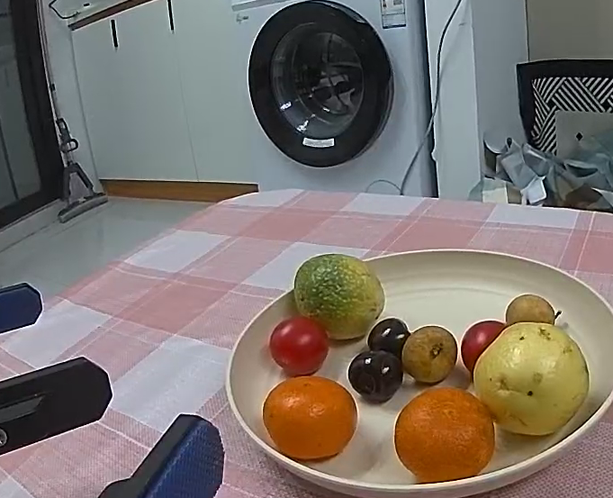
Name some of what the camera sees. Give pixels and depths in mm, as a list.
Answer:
- yellow-green guava [530, 379]: 185 mm
- rough green fruit [337, 295]: 286 mm
- cream plate [425, 271]: 334 mm

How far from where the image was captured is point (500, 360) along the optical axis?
197 mm

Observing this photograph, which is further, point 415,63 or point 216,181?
point 216,181

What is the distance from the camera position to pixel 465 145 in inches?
52.76

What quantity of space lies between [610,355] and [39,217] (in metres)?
2.449

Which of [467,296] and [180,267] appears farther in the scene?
[180,267]

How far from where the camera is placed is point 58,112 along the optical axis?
2.244 metres

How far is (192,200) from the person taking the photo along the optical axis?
210.7 centimetres

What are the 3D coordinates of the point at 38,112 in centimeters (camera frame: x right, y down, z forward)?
(-122.8, -59.5, 220.3)

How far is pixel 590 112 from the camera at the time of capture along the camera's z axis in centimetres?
153.4

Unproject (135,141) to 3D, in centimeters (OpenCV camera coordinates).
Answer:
(-72.4, -43.5, 218.4)

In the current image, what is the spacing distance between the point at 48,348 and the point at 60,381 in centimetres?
26.8

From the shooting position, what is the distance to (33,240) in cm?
214.6

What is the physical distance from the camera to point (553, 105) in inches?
62.66

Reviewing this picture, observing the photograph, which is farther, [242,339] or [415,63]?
[415,63]

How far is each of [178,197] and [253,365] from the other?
1.953 meters

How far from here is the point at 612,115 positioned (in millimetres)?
1498

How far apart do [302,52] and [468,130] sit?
54.9 centimetres
